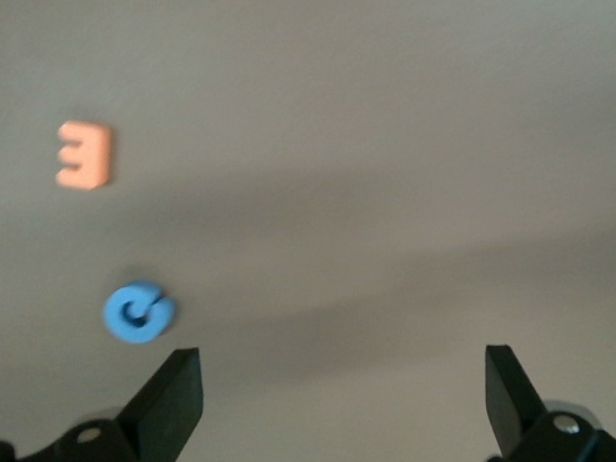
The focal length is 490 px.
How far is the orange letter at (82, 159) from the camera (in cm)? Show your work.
Physical size: about 3.3 cm
Edge pixels: (82, 189), (84, 123)
Size in pixels = sqrt((84 - 82)^2 + (189 - 123)^2) = 66 px
Distance from the camera = focal length * physical size / size in pixels = 490 * 3.3 / 66 = 24.5 cm
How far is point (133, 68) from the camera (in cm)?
23.7
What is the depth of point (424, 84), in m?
0.236
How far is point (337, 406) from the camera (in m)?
0.269
